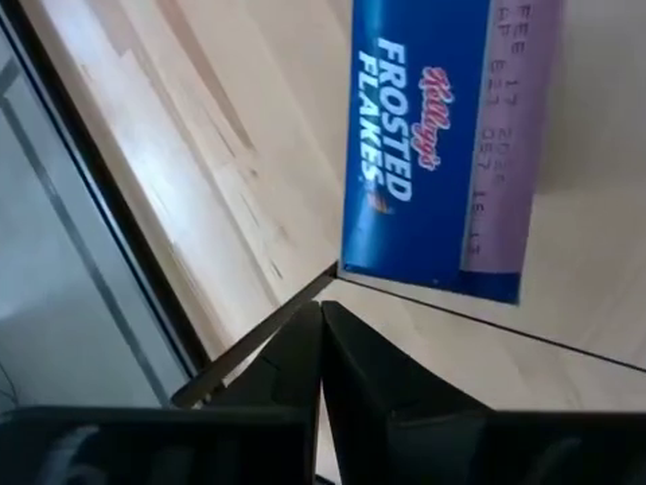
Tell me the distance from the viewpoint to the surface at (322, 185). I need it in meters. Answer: 0.290 meters.
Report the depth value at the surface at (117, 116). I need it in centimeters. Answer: 34.5 centimeters.
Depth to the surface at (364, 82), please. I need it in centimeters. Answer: 9.0 centimeters.
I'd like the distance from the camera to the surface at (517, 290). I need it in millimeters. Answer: 95 millimeters.
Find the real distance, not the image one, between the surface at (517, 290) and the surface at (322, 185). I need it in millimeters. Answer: 205 millimeters.
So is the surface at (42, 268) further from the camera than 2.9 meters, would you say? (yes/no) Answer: No.
